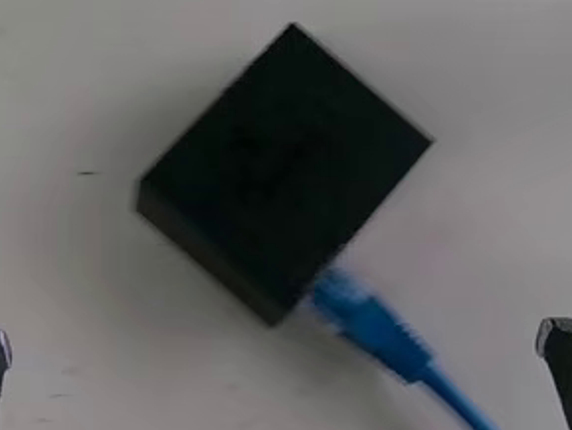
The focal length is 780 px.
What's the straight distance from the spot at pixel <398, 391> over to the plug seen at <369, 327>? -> Approx. 0.018m.
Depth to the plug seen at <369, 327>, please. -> Approx. 0.181m.
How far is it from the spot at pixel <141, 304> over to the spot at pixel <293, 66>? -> Approx. 0.067m.
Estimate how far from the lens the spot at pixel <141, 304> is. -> Approx. 0.179m.
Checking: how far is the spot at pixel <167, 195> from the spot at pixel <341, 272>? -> Approx. 0.047m.
